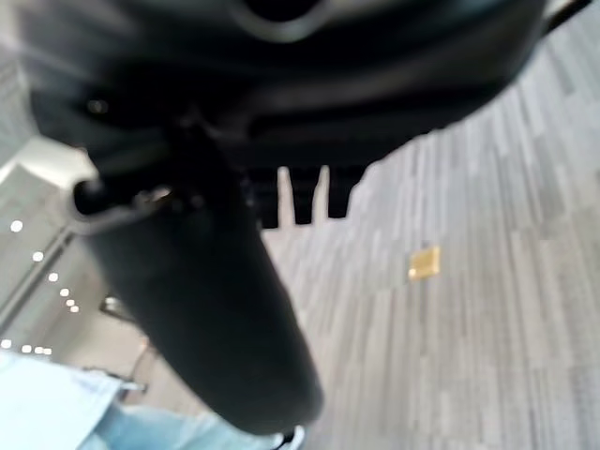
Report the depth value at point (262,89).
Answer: 4.7 cm
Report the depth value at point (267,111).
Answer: 5.0 cm
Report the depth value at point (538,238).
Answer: 70.0 cm
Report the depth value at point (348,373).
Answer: 109.4 cm
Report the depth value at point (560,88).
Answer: 82.6 cm
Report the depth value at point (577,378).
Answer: 52.6 cm
